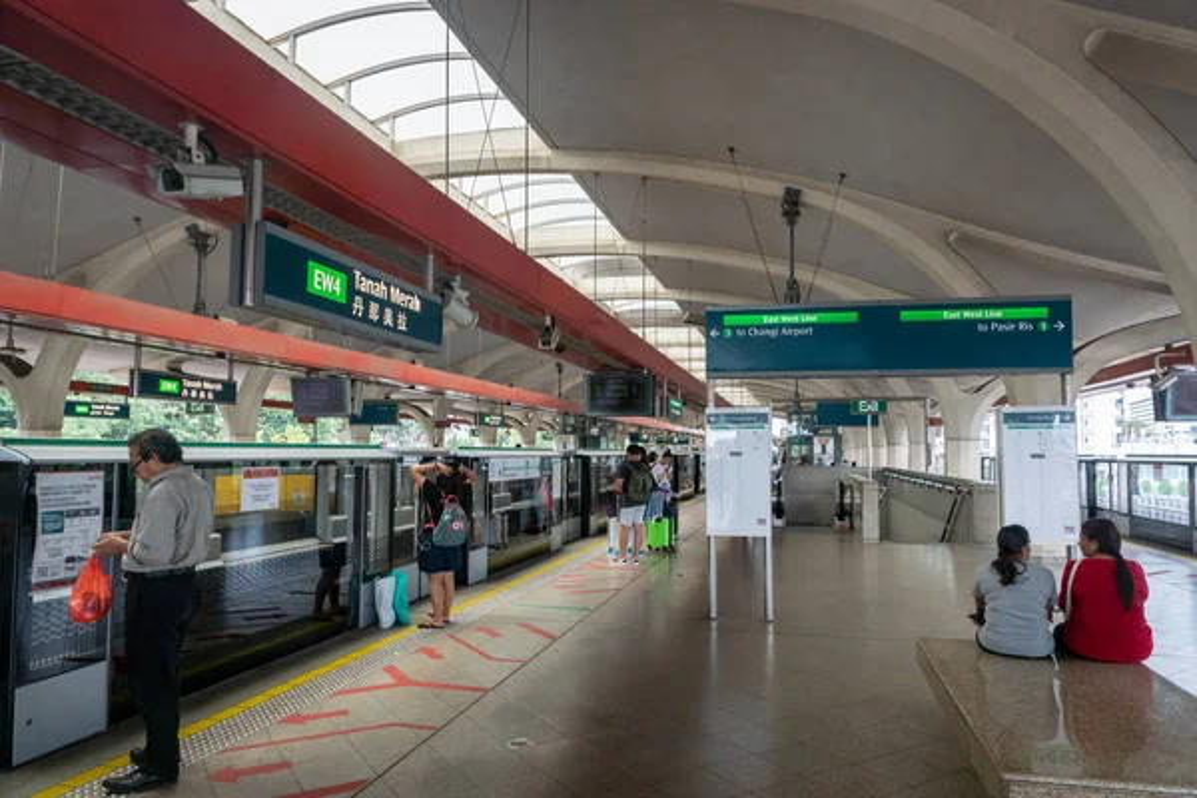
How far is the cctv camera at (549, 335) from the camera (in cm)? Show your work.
Edge pixels: (551, 315), (546, 351)
Actual size ~ 40.0 cm
Size in pixels = sqrt((551 - 546)**2 + (351 - 315)**2) = 36 px
Focal length ~ 770 px
Depth = focal length * actual size / size in pixels = 770 * 40.0 / 36 = 855.6 cm
